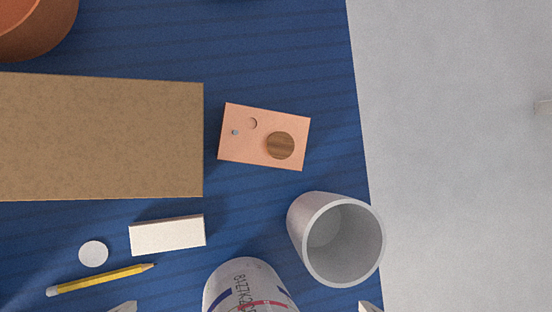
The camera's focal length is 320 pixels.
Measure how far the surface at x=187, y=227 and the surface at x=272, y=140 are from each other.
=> 110 mm
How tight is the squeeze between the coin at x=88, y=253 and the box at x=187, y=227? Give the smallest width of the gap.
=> 21 mm
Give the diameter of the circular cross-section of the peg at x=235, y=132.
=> 4 mm
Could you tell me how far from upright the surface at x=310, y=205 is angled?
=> 4°
